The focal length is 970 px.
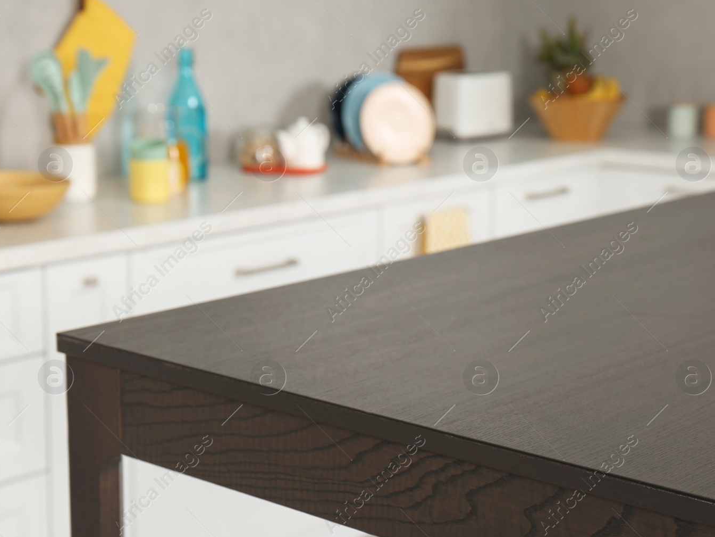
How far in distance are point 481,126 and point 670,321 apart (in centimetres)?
232

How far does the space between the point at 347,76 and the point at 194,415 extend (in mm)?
2456

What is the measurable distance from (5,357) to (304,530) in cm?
78

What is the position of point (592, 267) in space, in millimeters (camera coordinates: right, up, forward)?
(282, 1, 1155)

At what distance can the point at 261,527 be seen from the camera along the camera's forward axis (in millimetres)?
2057

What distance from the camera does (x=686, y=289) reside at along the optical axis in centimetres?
106

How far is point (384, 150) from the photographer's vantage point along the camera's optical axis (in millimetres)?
2740

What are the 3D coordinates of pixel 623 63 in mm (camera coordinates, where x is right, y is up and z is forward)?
(1035, 796, 3752)

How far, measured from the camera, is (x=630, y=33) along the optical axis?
371cm

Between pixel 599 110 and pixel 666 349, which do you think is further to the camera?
pixel 599 110

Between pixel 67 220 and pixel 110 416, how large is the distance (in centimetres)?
122

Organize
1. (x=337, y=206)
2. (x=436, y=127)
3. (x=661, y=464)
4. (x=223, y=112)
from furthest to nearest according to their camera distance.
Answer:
(x=436, y=127), (x=223, y=112), (x=337, y=206), (x=661, y=464)

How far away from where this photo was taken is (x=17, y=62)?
7.52ft

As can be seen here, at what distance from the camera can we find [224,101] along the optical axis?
9.15ft

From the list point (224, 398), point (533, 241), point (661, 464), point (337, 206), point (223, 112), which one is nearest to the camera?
point (661, 464)

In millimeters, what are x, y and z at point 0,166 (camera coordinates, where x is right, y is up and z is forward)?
(-834, 238, 2284)

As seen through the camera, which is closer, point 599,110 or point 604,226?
point 604,226

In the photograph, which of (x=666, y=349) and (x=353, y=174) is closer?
(x=666, y=349)

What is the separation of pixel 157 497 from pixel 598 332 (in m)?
1.23

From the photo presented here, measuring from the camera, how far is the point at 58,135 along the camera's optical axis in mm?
2211

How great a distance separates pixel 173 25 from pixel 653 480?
2.28 meters

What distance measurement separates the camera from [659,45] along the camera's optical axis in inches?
143

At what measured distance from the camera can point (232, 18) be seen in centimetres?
276
